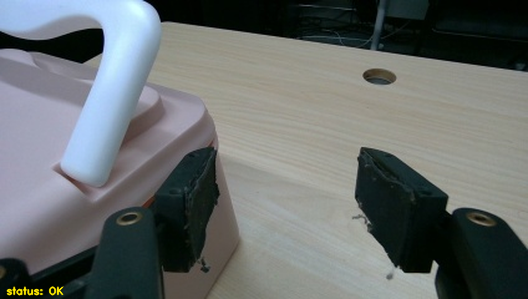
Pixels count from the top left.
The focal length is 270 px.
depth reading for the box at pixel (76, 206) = 11 cm
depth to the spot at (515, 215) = 25 cm
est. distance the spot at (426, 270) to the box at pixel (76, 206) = 13 cm
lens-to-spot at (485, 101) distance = 36 cm
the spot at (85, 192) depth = 12 cm
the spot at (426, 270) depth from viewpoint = 7 cm
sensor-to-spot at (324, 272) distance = 23 cm
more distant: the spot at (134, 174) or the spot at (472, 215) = The spot at (134, 174)
